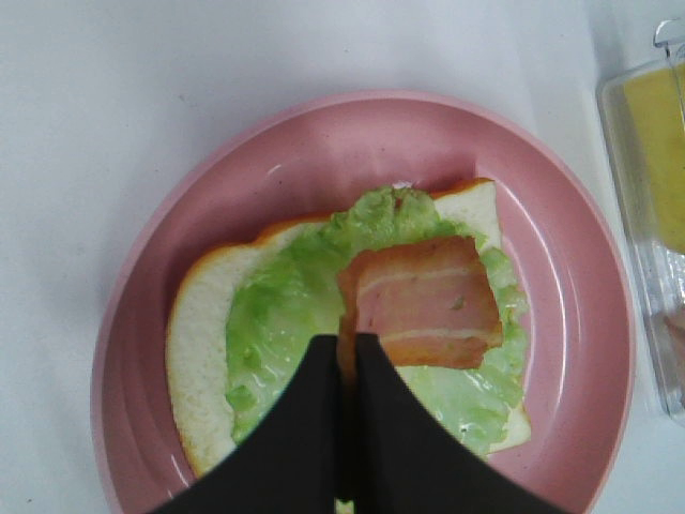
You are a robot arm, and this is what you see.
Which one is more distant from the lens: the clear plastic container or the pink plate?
the clear plastic container
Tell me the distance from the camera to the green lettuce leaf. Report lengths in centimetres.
roughly 17.8 cm
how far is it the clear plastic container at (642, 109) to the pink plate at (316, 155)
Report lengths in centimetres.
roughly 14.5 cm
